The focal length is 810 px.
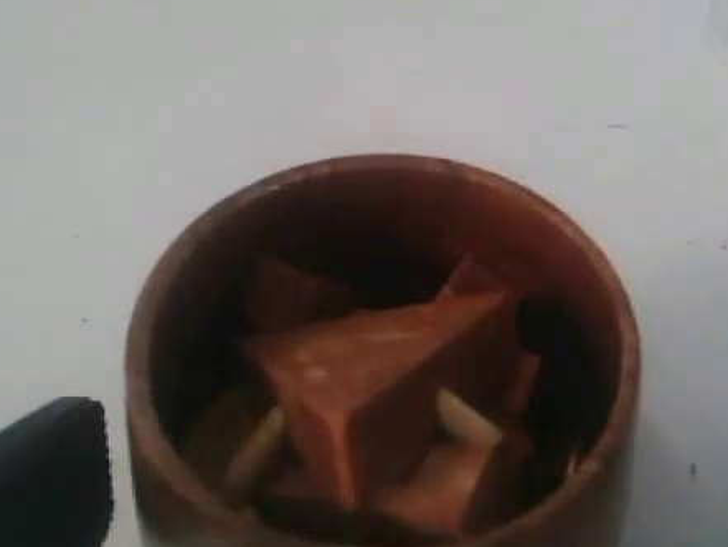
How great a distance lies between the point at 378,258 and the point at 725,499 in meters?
0.10

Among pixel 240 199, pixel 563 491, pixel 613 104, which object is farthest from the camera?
pixel 613 104

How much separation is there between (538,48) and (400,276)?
187 mm

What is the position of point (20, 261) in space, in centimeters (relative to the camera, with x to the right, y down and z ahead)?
(-9.4, -0.4, 23.2)

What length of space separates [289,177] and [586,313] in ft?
0.17

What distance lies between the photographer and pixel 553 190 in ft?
0.81

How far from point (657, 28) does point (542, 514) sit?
26.7cm

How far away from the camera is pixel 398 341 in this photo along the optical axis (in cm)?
11.3

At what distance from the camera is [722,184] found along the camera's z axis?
248mm

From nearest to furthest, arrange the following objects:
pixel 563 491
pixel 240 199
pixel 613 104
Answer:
1. pixel 563 491
2. pixel 240 199
3. pixel 613 104

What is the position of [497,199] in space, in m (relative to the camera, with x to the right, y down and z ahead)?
(0.021, -0.012, 0.127)

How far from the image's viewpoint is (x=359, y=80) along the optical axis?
292mm

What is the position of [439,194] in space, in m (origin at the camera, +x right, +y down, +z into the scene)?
(0.013, -0.013, 0.133)

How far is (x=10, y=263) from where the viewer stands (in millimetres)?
232

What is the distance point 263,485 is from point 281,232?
1.79 inches

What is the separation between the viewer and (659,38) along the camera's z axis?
30.5cm

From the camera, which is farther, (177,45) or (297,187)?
(177,45)

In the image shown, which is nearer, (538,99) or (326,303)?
(326,303)

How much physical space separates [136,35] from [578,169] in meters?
0.17

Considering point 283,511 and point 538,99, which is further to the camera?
point 538,99

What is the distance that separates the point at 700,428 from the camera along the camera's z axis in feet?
0.63

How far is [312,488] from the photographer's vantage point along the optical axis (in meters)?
0.10

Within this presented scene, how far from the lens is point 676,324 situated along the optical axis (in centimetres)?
21.2
